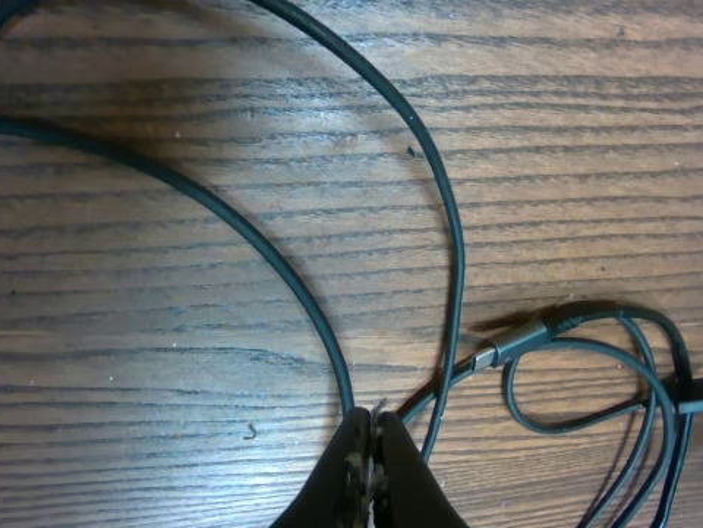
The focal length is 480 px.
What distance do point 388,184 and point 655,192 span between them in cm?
10.1

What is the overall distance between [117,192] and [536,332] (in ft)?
0.425

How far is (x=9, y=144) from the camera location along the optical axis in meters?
0.113

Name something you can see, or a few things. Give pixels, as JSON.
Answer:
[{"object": "thin black cables", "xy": [462, 264]}]

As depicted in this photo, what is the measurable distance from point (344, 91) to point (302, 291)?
0.185ft

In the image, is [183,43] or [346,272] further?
[346,272]

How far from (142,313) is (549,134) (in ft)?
0.431

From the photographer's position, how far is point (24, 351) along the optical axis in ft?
0.422

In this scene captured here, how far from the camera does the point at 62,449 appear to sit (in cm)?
14.0

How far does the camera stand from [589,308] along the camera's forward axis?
17.2cm

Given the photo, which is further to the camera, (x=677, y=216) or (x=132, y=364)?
(x=677, y=216)

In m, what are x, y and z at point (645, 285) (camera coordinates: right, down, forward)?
(0.114, 0.008, 0.177)

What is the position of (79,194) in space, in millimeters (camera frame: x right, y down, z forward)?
(-66, -17, 120)

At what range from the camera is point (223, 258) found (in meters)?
0.134

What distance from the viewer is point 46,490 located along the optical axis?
0.143 meters

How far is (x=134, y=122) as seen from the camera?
11.7cm

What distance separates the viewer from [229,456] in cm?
15.5
